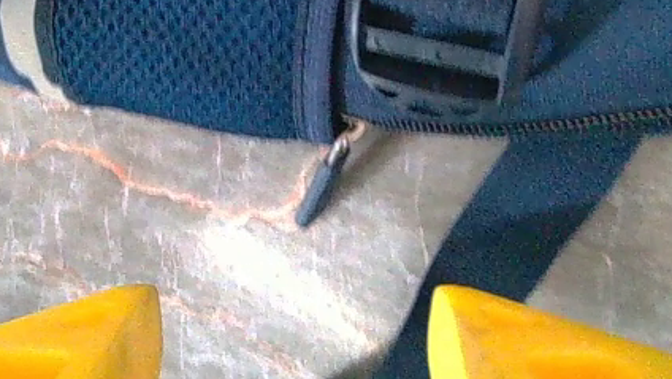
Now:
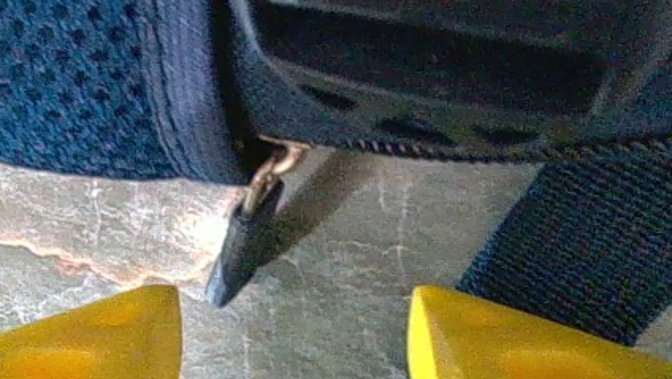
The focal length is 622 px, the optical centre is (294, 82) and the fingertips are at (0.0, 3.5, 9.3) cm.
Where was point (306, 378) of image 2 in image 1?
[352, 280]
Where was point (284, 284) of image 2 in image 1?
[342, 220]
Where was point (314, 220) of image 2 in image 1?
[363, 180]
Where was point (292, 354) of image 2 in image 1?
[344, 265]
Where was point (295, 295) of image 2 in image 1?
[349, 228]
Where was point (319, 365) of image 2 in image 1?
[361, 272]
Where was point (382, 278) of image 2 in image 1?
[404, 215]
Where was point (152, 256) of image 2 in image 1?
[256, 200]
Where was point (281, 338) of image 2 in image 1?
[338, 255]
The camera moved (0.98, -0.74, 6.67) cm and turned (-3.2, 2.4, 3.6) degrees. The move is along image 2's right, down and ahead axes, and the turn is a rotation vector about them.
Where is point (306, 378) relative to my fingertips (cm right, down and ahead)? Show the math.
Match in image 1: (352, 280)
Lens distortion: small
With the camera's turn undone = (352, 280) rotated by (3.2, -2.4, -3.6) degrees = (336, 239)
Disparity in y = 239 - 378 = -139 px
Pixels from centre = 239 - 82 = 157 px
Depth = (focal length * move down - pixels from centre * move ahead) / disparity = (622 * (-0.74) - 157 * 6.67) / (-139) = (-460.28 - 1047.19) / (-139) = -1507.47 / (-139) = 10.8 cm
Right of the camera = (x - centre x) * depth / focal length = (306 - 294) * 10.8 / 622 = 0.2 cm
Down from the camera = (y - centre y) * depth / focal length = (378 - 82) * 10.8 / 622 = 5.1 cm
From the fingertips = (right, down, depth) - fingertips = (0.2, 5.1, 10.8) - (0.0, 3.5, 9.3) = (0.2, 1.6, 1.5) cm
If I closed now, would that point be between the fingertips? no
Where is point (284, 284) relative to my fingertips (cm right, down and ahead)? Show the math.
Match in image 1: (342, 220)
Lens distortion: small
With the camera's turn undone = (342, 220) rotated by (3.2, -2.4, -3.6) degrees = (323, 181)
Disparity in y = 181 - 284 = -103 px
Pixels from centre = 181 - 82 = 99 px
Depth = (focal length * move down - pixels from centre * move ahead) / disparity = (622 * (-0.74) - 99 * 6.67) / (-103) = (-460.28 - 660.33) / (-103) = -1120.61 / (-103) = 10.9 cm
Right of the camera = (x - centre x) * depth / focal length = (284 - 294) * 10.9 / 622 = -0.2 cm
Down from the camera = (y - centre y) * depth / focal length = (284 - 82) * 10.9 / 622 = 3.5 cm
From the fingertips = (right, down, depth) - fingertips = (-0.2, 3.5, 10.9) - (0.0, 3.5, 9.3) = (-0.2, 0.0, 1.6) cm
If I closed now, would that point be between the fingertips? maybe
